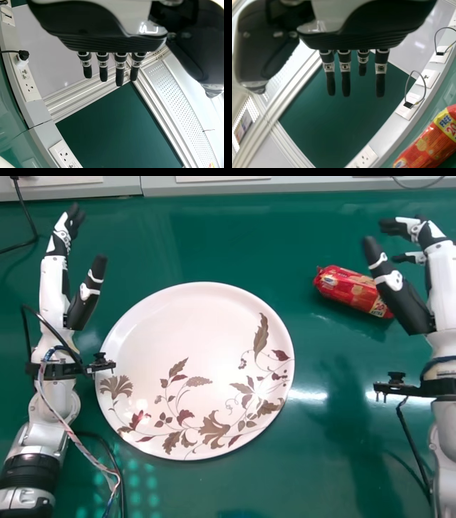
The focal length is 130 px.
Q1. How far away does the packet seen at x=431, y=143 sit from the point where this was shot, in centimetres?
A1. 12.9 centimeters

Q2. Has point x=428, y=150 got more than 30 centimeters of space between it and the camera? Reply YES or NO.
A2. NO

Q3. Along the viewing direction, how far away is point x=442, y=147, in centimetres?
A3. 11.9 centimeters

